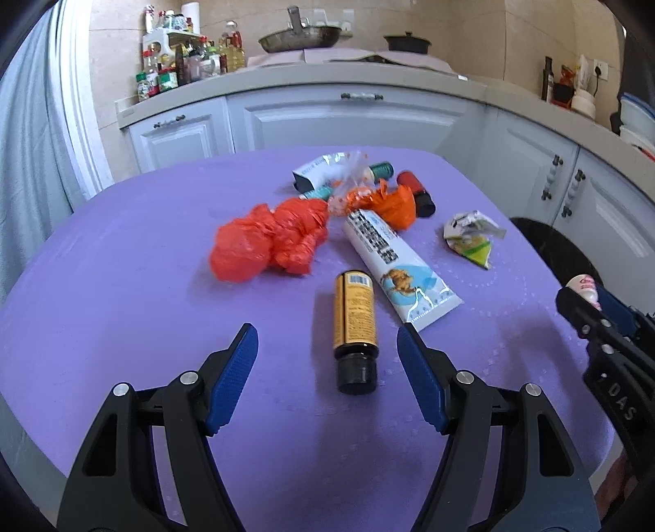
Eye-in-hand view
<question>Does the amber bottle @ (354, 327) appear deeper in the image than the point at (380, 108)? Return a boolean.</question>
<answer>False</answer>
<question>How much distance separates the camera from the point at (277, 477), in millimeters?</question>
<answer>Approximately 83 mm.</answer>
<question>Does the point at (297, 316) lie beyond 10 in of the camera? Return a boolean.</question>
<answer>False</answer>
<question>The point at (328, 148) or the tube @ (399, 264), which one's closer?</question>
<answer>The tube @ (399, 264).</answer>
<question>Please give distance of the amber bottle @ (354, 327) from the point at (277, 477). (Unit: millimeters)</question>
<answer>Approximately 85 mm.</answer>
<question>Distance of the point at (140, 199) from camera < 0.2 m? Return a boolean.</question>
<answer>False</answer>
